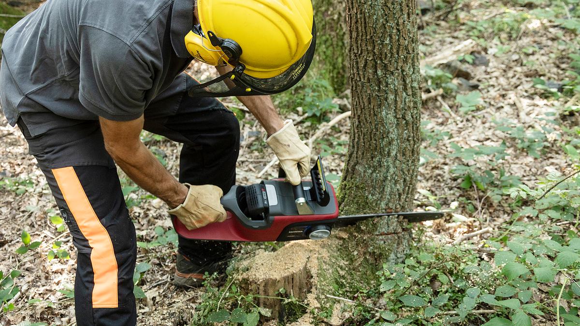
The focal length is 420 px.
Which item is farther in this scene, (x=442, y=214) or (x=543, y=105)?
(x=543, y=105)

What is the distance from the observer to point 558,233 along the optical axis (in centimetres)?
292

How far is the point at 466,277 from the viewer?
8.28ft

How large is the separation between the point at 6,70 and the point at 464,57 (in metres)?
5.17

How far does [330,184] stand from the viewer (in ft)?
8.90

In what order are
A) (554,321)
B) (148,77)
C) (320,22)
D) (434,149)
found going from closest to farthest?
(148,77), (554,321), (434,149), (320,22)

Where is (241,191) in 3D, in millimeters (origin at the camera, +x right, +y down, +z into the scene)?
(-319, 186, 2760)

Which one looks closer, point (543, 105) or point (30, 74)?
point (30, 74)

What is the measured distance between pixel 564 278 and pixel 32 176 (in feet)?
15.2

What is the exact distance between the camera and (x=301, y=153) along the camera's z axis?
2652 mm

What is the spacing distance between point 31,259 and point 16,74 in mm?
1735

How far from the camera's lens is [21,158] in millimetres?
4586

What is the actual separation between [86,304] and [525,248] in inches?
89.7

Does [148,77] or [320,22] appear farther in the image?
[320,22]

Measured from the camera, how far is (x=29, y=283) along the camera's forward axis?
9.88 feet

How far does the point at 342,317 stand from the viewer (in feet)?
8.41

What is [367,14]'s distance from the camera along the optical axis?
2.36 meters

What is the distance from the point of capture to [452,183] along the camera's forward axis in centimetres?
385

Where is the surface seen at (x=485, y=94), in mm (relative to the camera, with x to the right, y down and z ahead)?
(2362, -821, 5008)

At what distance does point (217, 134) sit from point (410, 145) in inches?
50.2

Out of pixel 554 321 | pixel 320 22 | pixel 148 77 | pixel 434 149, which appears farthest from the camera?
pixel 320 22

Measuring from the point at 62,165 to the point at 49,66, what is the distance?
51cm

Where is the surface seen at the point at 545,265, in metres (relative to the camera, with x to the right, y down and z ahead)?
(1.25, 0.50, 2.04)
